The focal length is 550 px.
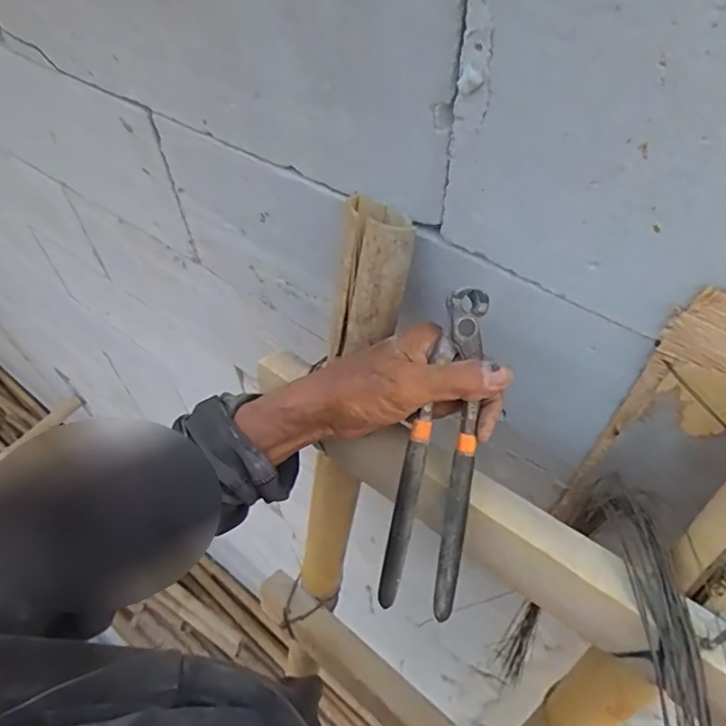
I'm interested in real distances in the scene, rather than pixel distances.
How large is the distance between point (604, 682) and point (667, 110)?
40.9cm

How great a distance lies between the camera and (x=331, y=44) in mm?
361

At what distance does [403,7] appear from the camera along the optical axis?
31.4 centimetres

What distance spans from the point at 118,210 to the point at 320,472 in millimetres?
463

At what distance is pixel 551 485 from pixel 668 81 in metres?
0.358

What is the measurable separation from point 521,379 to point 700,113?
0.820 ft

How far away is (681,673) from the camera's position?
30.5cm

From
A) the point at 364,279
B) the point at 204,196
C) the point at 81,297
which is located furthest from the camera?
the point at 81,297

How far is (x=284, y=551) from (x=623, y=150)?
3.891 feet

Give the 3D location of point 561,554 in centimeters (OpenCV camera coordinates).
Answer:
(12.8, 12.4, 35.2)

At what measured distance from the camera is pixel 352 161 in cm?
41.9

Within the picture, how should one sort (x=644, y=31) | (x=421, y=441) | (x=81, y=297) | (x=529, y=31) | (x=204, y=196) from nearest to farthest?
(x=644, y=31) < (x=529, y=31) < (x=421, y=441) < (x=204, y=196) < (x=81, y=297)

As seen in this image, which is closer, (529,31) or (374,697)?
(529,31)

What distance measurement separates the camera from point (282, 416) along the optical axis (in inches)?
15.23

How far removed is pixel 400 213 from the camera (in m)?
0.411

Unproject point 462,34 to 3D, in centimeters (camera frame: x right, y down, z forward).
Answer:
(5.4, -17.7, 29.4)

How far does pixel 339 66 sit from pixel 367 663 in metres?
0.599

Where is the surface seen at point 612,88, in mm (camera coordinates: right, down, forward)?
(119, -132, 262)

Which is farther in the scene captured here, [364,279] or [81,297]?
[81,297]

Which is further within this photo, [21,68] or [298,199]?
[21,68]

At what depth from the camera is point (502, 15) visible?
0.899 feet

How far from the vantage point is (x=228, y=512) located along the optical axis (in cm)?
43.9

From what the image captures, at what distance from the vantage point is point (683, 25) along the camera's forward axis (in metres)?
0.229
